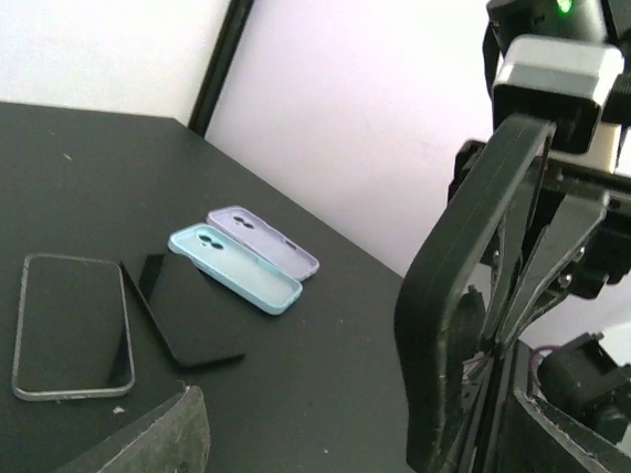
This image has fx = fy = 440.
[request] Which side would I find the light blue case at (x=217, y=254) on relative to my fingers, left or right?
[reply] left
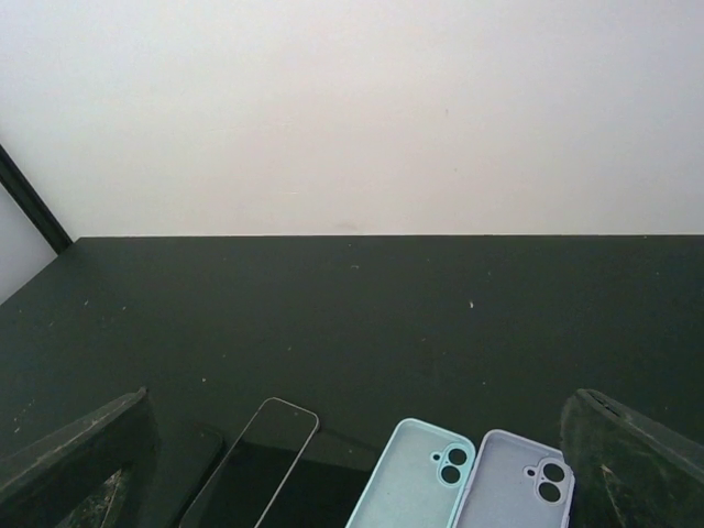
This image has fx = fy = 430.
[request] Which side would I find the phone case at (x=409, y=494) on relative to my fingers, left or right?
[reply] right
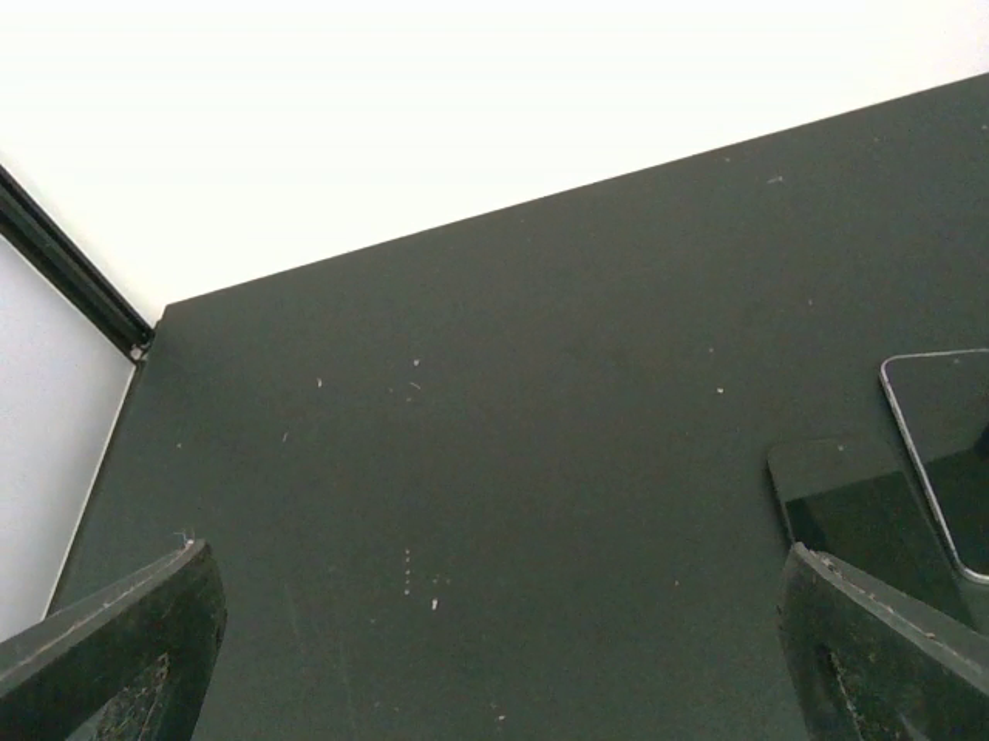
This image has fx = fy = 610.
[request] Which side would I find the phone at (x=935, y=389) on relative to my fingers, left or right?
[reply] right
